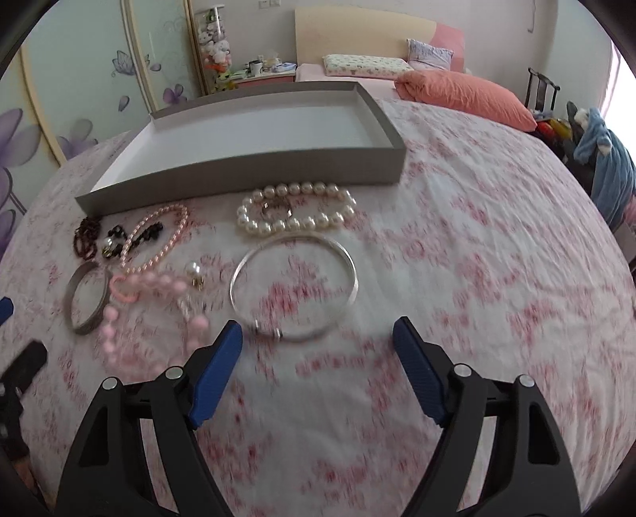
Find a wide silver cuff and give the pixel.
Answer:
[85, 296]

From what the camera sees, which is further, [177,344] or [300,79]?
[300,79]

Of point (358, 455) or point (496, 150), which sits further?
point (496, 150)

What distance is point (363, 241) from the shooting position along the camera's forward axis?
15.2 centimetres

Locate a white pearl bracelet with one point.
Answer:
(296, 210)

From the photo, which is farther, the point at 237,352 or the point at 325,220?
the point at 325,220

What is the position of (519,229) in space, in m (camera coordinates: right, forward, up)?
(0.174, 0.157, 0.025)

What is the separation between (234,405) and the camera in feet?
0.320

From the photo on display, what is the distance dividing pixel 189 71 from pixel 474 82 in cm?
202.0

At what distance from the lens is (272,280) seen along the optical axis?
138 mm

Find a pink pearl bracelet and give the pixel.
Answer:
(159, 242)

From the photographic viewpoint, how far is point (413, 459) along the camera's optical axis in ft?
0.259

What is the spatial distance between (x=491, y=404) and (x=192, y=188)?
0.223 meters

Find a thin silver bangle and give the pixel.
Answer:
[294,286]

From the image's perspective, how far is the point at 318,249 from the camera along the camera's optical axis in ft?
0.490

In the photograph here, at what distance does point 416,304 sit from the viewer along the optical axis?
126 millimetres

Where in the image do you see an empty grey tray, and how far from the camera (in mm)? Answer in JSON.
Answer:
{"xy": [246, 175], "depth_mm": 168}

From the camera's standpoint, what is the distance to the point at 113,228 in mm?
160

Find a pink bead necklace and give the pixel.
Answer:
(155, 314)

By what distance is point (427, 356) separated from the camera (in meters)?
0.078

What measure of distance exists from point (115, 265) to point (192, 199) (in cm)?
8.6

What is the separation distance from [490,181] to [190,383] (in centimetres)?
27.8

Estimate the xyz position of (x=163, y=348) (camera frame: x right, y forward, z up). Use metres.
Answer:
(-0.087, 0.112, -0.051)
